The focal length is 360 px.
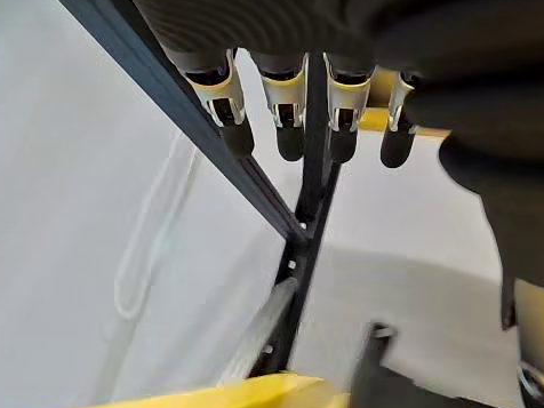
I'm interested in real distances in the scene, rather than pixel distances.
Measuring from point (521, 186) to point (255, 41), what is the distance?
78 millimetres

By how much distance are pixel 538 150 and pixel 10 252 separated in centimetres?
102.8

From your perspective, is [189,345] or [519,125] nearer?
[519,125]

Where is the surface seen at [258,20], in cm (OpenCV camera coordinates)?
(-0.2, -3.6, 7.6)

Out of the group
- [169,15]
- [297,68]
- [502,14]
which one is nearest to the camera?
[502,14]

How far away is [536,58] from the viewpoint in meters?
0.062

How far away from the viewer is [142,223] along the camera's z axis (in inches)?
34.64

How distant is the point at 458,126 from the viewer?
0.252 feet

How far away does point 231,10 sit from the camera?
0.077 m

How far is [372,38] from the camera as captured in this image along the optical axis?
0.072m

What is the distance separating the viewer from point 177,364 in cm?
74.2

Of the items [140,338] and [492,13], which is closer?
[492,13]

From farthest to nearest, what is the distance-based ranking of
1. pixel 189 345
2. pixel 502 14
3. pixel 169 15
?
pixel 189 345 > pixel 169 15 > pixel 502 14

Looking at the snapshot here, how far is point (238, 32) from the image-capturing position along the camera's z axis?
0.082m

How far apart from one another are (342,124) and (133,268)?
77.5 centimetres

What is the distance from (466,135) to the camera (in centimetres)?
7.8

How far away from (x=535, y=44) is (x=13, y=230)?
1.048 meters

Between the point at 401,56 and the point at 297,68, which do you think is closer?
the point at 401,56

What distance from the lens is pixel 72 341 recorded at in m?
0.789

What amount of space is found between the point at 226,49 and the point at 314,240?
410 mm

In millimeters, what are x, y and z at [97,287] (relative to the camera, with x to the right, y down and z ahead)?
(-389, 190, 828)

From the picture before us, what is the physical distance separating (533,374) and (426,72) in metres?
0.197

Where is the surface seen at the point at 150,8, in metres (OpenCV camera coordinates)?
(-0.025, -0.040, 0.083)
